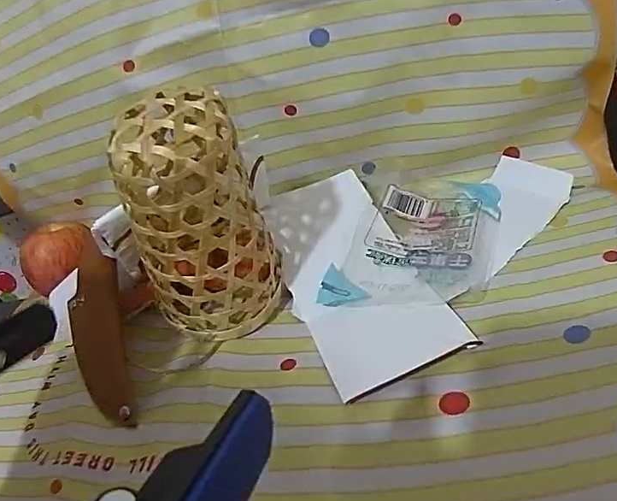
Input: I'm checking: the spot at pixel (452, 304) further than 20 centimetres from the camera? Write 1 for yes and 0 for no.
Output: 1
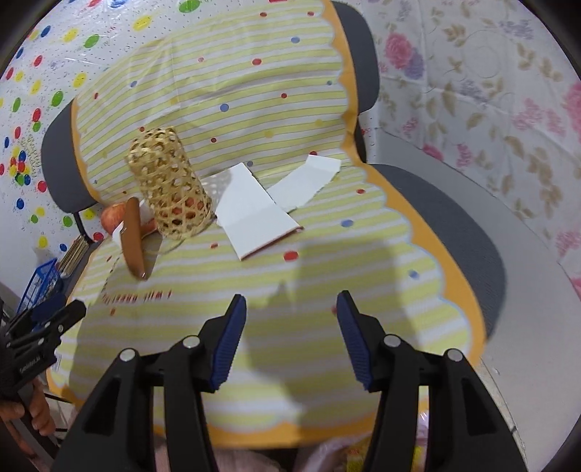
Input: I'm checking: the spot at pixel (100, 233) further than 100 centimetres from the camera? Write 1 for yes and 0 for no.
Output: 0
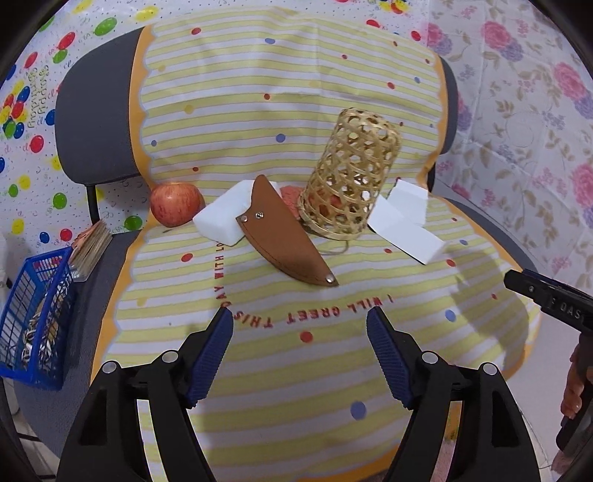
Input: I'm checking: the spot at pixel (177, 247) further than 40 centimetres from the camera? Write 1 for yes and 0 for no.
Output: 0
